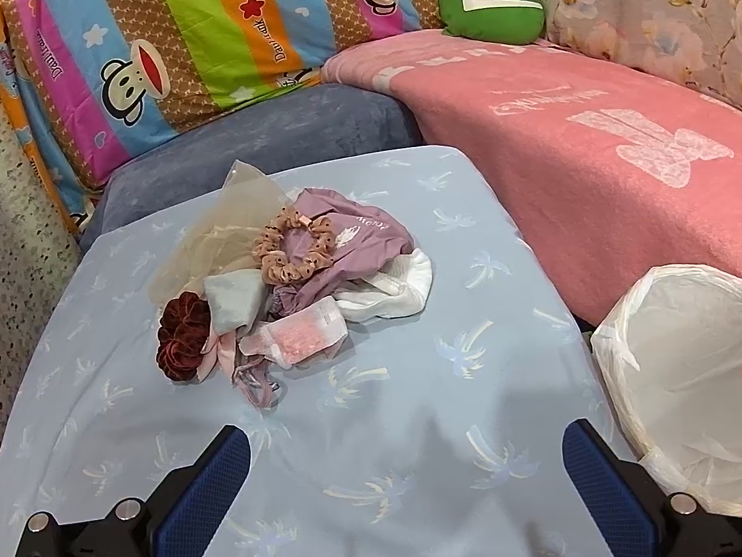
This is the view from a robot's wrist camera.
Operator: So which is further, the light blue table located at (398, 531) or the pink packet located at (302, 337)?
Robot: the pink packet
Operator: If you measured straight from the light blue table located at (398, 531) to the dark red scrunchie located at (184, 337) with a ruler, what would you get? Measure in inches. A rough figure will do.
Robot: 9 inches
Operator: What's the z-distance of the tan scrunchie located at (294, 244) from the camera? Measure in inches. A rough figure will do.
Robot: 12 inches
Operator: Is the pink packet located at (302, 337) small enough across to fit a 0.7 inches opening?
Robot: no
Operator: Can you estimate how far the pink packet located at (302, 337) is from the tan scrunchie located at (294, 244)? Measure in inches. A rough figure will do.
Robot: 3 inches
